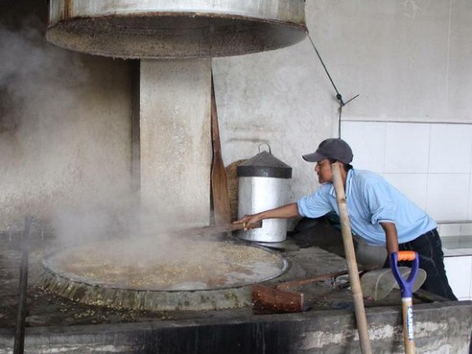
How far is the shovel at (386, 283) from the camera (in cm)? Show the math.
Edges: (361, 287), (426, 275)
True size ≈ 35.5 cm
Apparent size = √((426 - 361)² + (287 - 275)²) = 66 px
Focal length ≈ 540 px
Depth = focal length · true size / apparent size = 540 · 35.5 / 66 = 290.5 cm
